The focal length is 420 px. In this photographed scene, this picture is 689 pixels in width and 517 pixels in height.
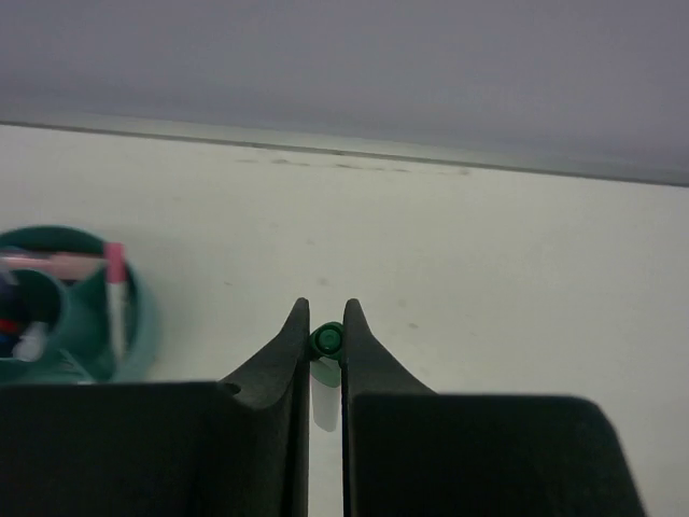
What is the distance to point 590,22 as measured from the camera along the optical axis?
378 mm

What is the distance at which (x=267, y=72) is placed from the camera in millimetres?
433

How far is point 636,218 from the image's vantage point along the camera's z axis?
554 millimetres

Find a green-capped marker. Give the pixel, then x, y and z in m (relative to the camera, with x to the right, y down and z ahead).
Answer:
(326,343), at (-0.007, 0.024, 0.123)

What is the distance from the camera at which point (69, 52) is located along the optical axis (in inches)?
16.08

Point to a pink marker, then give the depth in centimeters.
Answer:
[114,302], 30.7 centimeters

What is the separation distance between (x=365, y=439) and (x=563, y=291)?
20.46 inches

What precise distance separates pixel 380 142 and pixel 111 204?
314 millimetres

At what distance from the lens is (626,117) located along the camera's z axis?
501 mm

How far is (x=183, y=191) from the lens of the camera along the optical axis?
0.453 m

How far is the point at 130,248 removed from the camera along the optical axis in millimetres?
422

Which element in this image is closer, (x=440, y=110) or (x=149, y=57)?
(x=149, y=57)

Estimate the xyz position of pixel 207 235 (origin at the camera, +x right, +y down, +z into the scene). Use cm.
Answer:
(-15.2, -2.8, 44.1)

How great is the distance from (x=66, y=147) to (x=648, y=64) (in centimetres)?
61.6

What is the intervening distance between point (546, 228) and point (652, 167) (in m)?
0.223

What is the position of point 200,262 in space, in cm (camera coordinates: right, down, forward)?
(-15.4, 0.1, 43.0)

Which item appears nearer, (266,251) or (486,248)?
(266,251)

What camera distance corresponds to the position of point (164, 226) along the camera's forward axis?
0.436 m

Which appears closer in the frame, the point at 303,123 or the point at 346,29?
the point at 346,29
